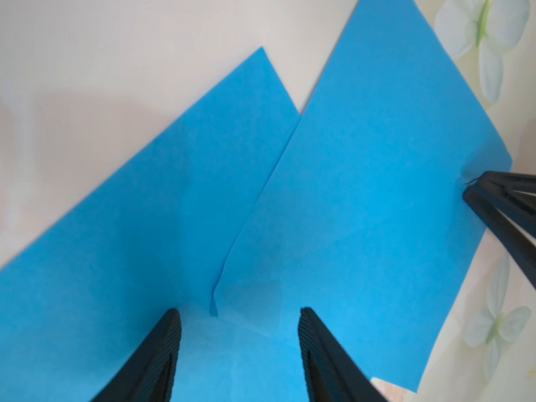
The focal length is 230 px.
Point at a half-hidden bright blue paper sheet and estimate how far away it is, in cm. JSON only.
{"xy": [44, 334], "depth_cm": 7.8}
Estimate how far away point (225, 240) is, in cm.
9.6
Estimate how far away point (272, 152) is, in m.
0.102
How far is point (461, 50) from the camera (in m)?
0.148
